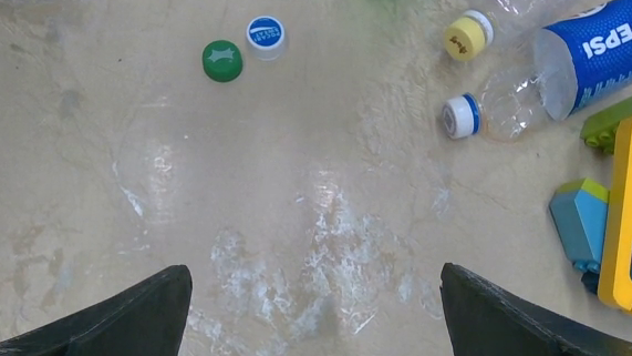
If this photo were cropped to just its left half, would most of the yellow cap at (466, 39) survive the crop? -> No.
Using the usual image convention with the origin at the top-left corner, which has a smaller row index: the yellow cap at (466, 39) or the white cap at (460, 111)? -> The yellow cap.
